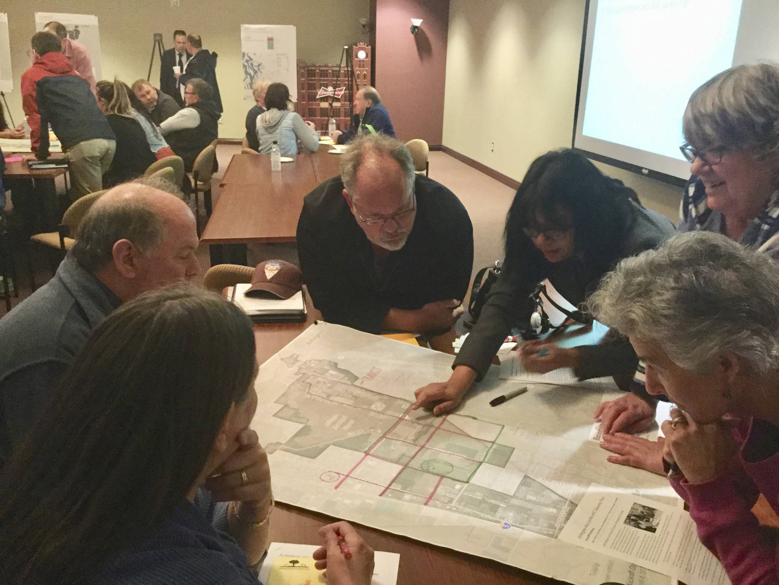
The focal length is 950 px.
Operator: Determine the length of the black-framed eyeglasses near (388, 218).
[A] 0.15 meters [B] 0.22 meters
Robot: A
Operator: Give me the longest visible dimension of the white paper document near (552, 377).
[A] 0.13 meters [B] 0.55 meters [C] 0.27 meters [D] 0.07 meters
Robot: C
